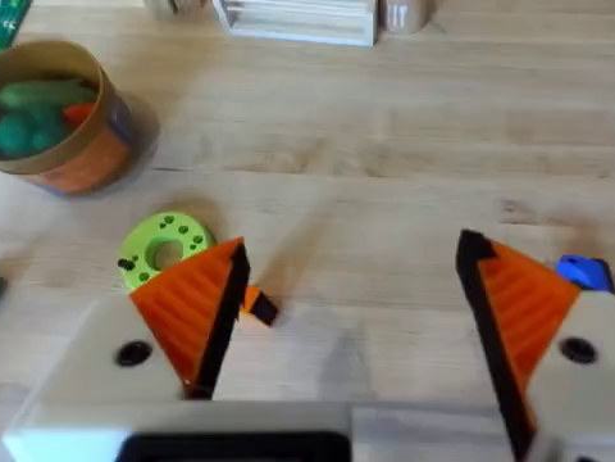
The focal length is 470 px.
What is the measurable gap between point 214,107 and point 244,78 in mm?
50

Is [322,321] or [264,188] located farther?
[264,188]

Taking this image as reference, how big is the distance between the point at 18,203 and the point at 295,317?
1.082ft

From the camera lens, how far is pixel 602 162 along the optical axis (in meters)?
0.475

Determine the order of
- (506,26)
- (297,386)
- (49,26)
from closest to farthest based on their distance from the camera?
(297,386)
(506,26)
(49,26)

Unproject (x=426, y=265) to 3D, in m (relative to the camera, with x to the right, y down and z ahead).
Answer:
(0.118, 0.034, 0.459)

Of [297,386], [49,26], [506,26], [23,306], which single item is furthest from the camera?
[49,26]

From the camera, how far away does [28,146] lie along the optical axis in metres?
0.446

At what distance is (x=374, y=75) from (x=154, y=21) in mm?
290

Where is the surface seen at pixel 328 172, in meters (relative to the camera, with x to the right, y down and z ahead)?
(0.023, -0.063, 0.506)

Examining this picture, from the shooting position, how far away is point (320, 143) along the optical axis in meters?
0.519

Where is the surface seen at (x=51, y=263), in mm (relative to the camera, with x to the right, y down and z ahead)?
(-261, 33, 503)

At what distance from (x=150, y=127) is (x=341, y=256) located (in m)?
0.267

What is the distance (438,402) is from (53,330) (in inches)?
14.74

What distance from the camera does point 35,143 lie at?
0.446 meters

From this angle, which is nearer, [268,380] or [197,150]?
[268,380]

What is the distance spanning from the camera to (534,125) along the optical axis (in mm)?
498

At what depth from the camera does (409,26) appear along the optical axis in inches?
21.91

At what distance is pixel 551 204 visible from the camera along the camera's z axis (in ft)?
1.528

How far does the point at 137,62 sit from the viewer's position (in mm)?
584

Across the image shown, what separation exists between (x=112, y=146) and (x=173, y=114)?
0.296 ft

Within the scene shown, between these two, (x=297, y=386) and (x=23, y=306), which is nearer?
(x=297, y=386)

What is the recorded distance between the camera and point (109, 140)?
48.1cm
